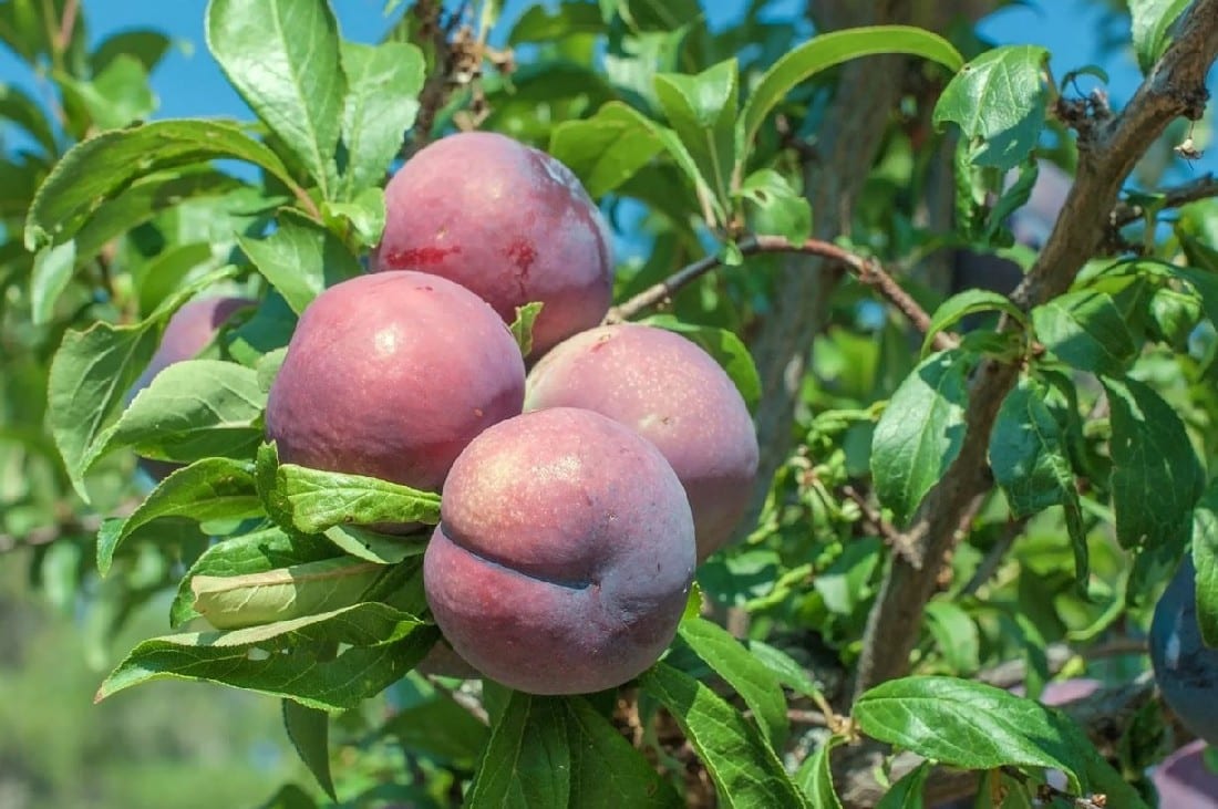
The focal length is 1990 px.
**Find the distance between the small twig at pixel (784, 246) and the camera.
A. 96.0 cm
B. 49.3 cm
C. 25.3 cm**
B. 49.3 cm

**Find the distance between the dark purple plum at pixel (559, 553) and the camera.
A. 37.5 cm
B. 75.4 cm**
A. 37.5 cm

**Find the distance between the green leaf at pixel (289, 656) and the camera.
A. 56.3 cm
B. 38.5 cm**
B. 38.5 cm

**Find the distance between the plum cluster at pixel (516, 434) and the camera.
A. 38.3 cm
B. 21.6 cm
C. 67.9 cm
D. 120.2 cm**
A. 38.3 cm

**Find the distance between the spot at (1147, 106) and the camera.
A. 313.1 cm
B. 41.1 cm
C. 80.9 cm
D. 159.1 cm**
B. 41.1 cm

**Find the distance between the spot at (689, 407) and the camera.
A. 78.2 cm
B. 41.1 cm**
B. 41.1 cm

